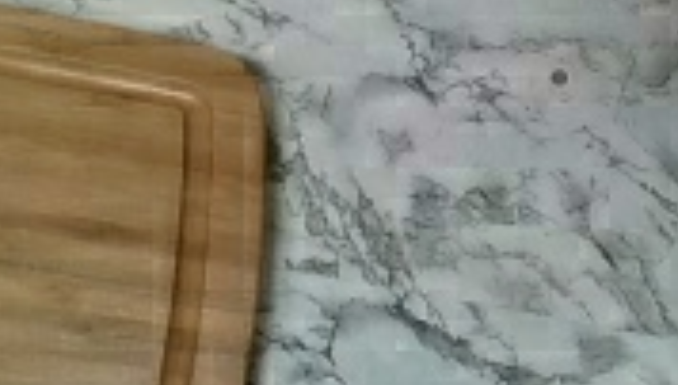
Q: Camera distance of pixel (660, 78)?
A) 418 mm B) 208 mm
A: A
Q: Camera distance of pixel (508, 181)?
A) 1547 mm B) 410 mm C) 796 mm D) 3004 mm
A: B
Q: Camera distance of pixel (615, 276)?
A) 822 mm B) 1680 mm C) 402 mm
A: C
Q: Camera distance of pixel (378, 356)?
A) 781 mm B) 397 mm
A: B
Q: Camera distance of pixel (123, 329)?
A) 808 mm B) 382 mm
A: B
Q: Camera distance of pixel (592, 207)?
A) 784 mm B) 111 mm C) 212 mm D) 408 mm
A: D
